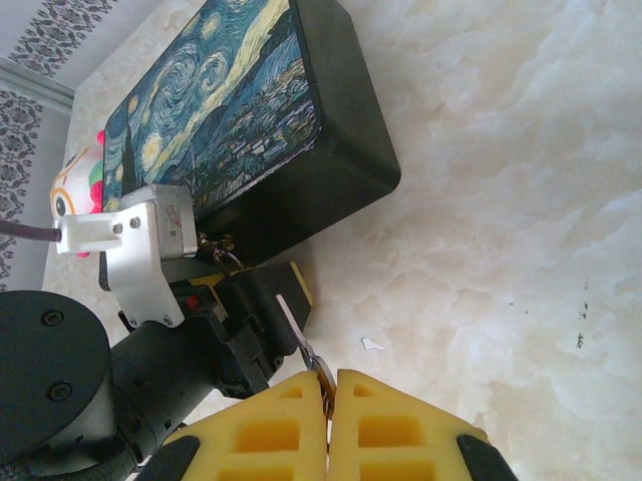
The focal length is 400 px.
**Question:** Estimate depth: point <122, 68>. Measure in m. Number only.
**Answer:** 0.625

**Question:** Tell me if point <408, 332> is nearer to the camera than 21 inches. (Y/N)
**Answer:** Y

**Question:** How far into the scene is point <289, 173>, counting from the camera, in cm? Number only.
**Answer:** 21.2

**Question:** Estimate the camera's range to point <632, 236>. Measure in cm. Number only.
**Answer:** 17.4

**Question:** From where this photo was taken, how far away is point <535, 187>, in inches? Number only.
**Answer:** 8.0

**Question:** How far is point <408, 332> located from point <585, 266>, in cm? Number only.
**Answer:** 9.7

